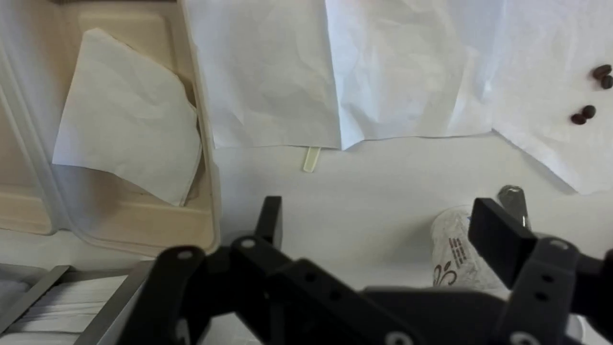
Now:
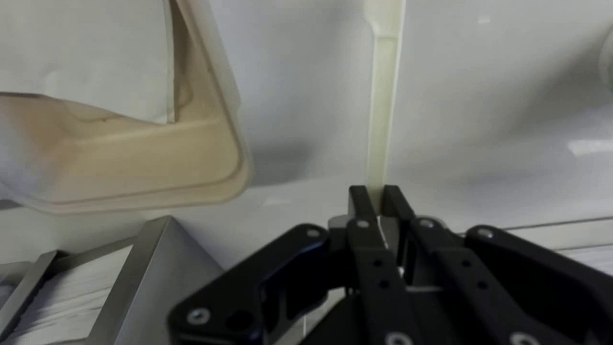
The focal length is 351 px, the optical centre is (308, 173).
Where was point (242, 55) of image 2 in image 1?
[233, 181]
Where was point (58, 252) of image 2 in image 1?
[70, 267]
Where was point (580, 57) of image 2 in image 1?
[419, 229]
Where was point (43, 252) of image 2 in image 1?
[58, 264]
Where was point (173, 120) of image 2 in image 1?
[182, 205]
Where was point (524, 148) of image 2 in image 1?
[392, 273]
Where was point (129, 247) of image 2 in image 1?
[124, 276]
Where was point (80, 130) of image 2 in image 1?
[124, 195]
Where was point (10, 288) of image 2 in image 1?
[26, 285]
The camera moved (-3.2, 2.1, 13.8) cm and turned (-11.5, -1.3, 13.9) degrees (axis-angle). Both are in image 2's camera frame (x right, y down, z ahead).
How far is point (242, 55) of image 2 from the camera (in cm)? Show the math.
Match in image 1: (233, 181)
Lens distortion: small
Without the rotation = (233, 181) rotated by (11.5, 1.3, -13.9) degrees = (236, 128)
Shift in y = 128 - 55 = 73 px
Pixels from centre = 128 - 173 = -45 px
Depth = (focal length · move down - pixels from centre · move ahead) / shift = (351 · 2.1 - (-45) · 13.8) / 73 = (737.1 - (-621)) / 73 = 1358.1 / 73 = 18.6 cm
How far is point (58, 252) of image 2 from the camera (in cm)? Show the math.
Match in image 1: (70, 267)
Lens distortion: small
Without the rotation = (70, 267) rotated by (11.5, 1.3, -13.9) degrees = (111, 244)
Shift in x = 111 - 58 = 53 px
Pixels from centre = 111 - 308 = -197 px
Depth = (focal length · move right - pixels from centre · move ahead) / shift = (351 · (-3.2) - (-197) · 13.8) / 53 = (-1123.2 - (-2718.6)) / 53 = 1595.4 / 53 = 30.1 cm
